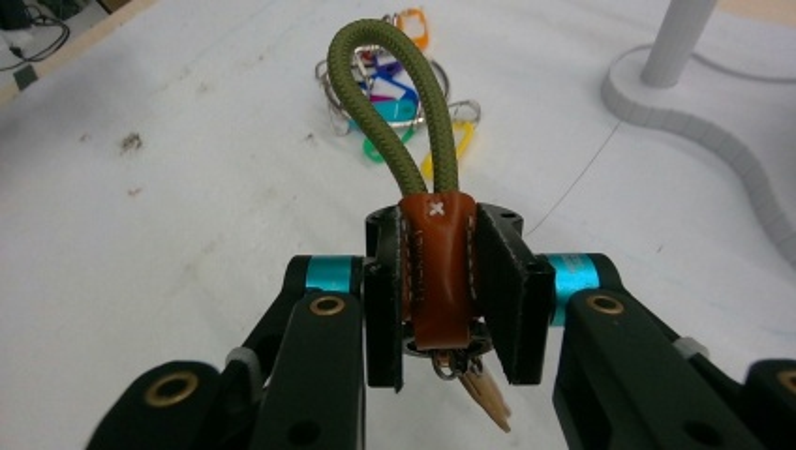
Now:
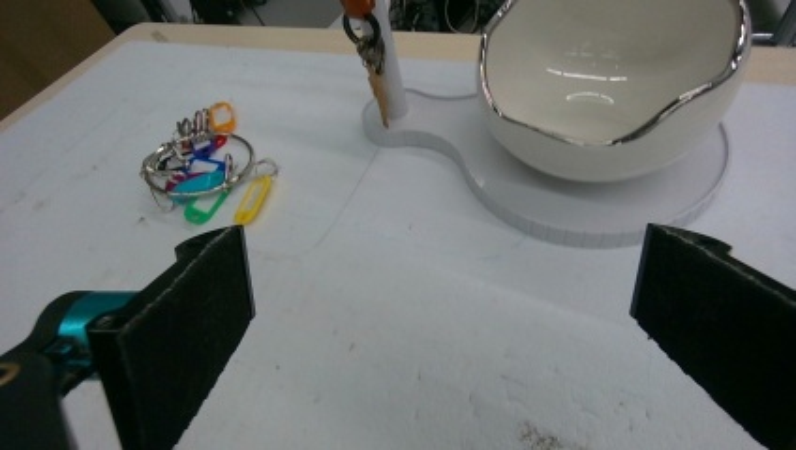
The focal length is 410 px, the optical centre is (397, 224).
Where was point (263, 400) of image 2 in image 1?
[444, 414]
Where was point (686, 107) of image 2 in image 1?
out of view
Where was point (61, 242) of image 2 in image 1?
[223, 139]
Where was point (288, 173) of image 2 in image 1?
[491, 124]
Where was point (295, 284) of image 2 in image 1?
hidden
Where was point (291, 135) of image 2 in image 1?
[499, 74]
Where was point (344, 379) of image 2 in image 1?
[550, 427]
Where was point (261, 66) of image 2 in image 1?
out of view
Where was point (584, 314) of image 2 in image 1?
out of view
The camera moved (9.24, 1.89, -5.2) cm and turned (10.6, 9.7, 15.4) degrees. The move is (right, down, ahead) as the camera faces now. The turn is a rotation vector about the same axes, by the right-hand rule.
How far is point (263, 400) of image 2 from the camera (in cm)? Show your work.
Same point in image 1: (444, 414)
Lens distortion: small
With the camera's turn undone = (444, 414) rotated by (-10.6, -9.7, -15.4) degrees = (440, 498)
Parallax in x = 440 − 263 = 177 px
Pixels from centre = 440 − 397 = 43 px
Depth = (focal length × move right − pixels from centre × move ahead) ÷ parallax = (410 × 9.24 − 43 × (-5.2)) ÷ 177 = (3788.4 − (-223.6)) ÷ 177 = 4012 ÷ 177 = 22.7 cm
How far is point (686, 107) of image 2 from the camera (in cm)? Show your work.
Same point in image 1: out of view, so can't triangulate
Depth ≈ 18.0 cm
